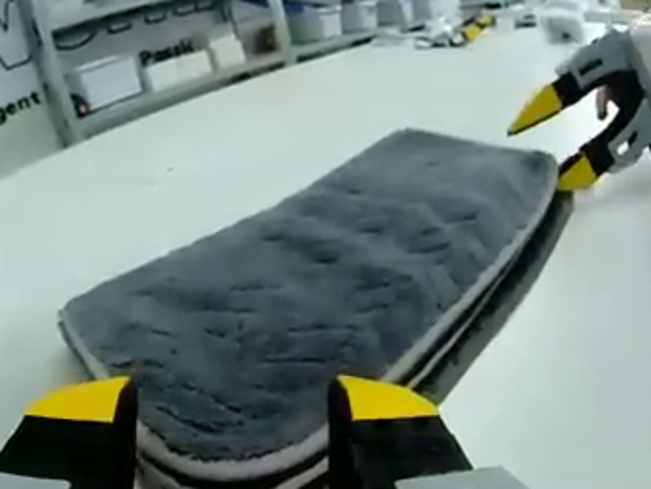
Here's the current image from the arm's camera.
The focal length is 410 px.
What's the z-distance of the spot at (466, 110) from the camera in cm? Around 53.4 centimetres
What's the z-distance of the spot at (396, 367) from the camera in cm? Around 15.4 centimetres
What's the z-distance of the spot at (478, 451) from the camera in cm? Around 14.2 centimetres
What's the z-distance of the spot at (301, 267) from the camera in cm? Around 21.9 centimetres
